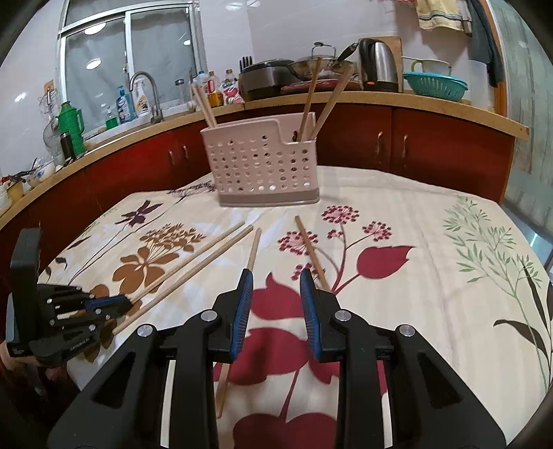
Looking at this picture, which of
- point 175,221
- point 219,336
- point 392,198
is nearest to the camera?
point 219,336

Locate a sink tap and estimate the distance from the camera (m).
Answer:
(157, 110), 1.005 m

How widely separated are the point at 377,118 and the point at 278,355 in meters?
0.63

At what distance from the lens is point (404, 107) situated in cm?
44.1

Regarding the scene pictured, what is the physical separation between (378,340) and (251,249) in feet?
0.72

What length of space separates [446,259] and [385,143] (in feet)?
1.50

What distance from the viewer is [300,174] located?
1.090 ft

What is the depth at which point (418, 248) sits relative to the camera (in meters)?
0.23

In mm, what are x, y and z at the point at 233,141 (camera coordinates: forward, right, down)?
(314, -69, -128)

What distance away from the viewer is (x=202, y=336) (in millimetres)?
66

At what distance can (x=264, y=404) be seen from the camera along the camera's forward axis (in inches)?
4.54

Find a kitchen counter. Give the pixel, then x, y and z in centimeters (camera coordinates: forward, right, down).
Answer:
(380, 98), at (47.7, 29.3, -35.1)

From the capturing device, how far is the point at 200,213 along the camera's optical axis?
1.246 ft

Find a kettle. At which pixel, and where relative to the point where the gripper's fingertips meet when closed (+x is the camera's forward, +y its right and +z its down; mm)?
(377, 65), offset (410, 354, -592)

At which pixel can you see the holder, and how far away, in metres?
[264, 165], 0.330 metres

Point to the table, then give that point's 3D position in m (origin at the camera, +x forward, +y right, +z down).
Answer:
(432, 276), at (0.187, 0.174, 0.061)

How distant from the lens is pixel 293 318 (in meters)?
0.18

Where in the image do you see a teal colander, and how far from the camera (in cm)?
(436,86), 50.3 cm

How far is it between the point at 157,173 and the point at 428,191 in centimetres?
91.4

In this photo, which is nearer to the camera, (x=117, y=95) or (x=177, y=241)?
(x=177, y=241)

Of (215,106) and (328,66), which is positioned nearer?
(328,66)

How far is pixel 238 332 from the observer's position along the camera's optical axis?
0.247 ft

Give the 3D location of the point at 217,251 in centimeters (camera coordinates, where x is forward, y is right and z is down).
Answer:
(27.9, -8.0, 3.9)
